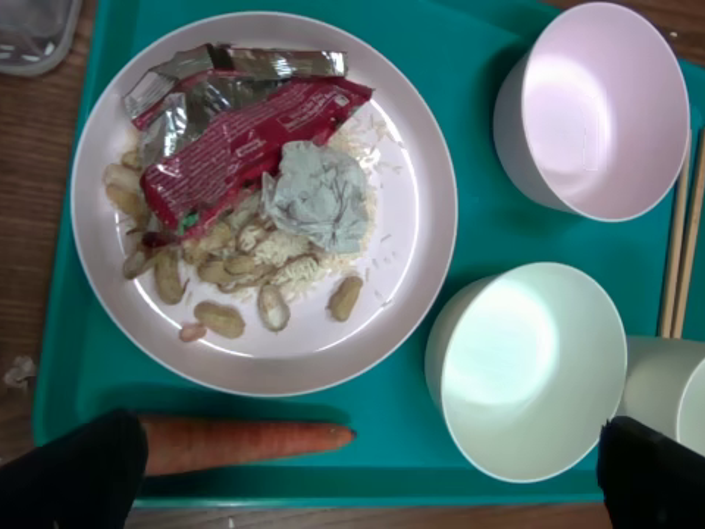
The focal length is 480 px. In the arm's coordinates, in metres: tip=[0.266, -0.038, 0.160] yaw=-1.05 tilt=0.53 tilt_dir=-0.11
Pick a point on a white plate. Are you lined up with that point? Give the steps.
White plate: at (294, 362)
Where the gripper would land: (267, 320)
Error right in the image ≈ 0.013 m
Error up in the image ≈ -0.023 m
Image right, in the arm's axes = (cos(yaw), sin(yaw)) = (cos(-1.05), sin(-1.05)) = (0.498, -0.867)
Image up, in the arm's axes = (-sin(yaw), cos(yaw)) = (0.867, 0.498)
Move = error right · image right + error up · image up = 0.013 · (0.498, -0.867) + (-0.023) · (0.867, 0.498) = (-0.013, -0.023) m
Target = tip + move = (0.266, -0.038) + (-0.013, -0.023) = (0.253, -0.061) m
Distance to move = √((-0.013)² + (-0.023)²) = 0.026 m
Lined up (within 0.02 m)? 0.026 ≥ 0.02, so no
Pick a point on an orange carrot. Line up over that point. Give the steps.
Orange carrot: at (193, 443)
Where the gripper would land: (267, 320)
Error right in the image ≈ -0.036 m
Error up in the image ≈ -0.055 m
Image right, in the arm's axes = (cos(yaw), sin(yaw)) = (cos(-1.05), sin(-1.05)) = (0.498, -0.867)
Image up, in the arm's axes = (-sin(yaw), cos(yaw)) = (0.867, 0.498)
Move = error right · image right + error up · image up = -0.036 · (0.498, -0.867) + (-0.055) · (0.867, 0.498) = (-0.066, 0.004) m
Target = tip + move = (0.266, -0.038) + (-0.066, 0.004) = (0.200, -0.034) m
Distance to move = √((-0.066)² + 0.004²) = 0.066 m
Lined up before moving (within 0.02 m)? 0.066 ≥ 0.02, so no
